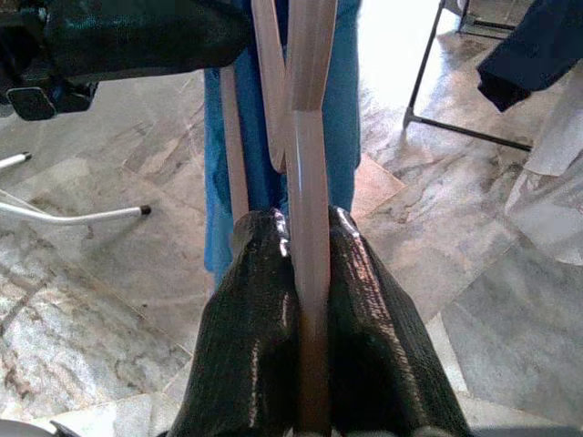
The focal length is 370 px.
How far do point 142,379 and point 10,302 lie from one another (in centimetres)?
42.5

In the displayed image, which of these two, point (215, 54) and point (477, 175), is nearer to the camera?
point (215, 54)

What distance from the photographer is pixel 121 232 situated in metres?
1.026

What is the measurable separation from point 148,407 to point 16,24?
79.6cm

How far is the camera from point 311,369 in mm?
62

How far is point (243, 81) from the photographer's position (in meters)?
0.148

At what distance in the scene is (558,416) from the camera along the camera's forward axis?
0.707 m

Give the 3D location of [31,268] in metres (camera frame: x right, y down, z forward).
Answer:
(-0.690, 0.146, 0.972)

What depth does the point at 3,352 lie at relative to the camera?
2.744 feet

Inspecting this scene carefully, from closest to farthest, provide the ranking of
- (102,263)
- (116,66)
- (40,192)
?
(116,66)
(102,263)
(40,192)

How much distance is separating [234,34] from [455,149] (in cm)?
113.8

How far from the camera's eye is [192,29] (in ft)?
0.443

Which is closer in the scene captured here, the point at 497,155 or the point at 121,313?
the point at 121,313

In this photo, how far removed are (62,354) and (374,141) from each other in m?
1.023

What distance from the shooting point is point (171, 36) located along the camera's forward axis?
0.135 meters

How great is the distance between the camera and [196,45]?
13.8cm

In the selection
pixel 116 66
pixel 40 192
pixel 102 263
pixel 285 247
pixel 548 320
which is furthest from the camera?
pixel 40 192

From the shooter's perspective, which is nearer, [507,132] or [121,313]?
[121,313]

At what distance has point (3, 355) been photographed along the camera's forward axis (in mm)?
832

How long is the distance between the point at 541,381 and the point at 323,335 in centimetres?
90.3

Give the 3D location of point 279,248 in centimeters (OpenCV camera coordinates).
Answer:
(-0.2, 0.7, 6.9)

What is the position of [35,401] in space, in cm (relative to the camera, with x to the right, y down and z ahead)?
(-53.6, 39.4, 76.9)

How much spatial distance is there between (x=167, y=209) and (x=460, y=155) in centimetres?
89.3
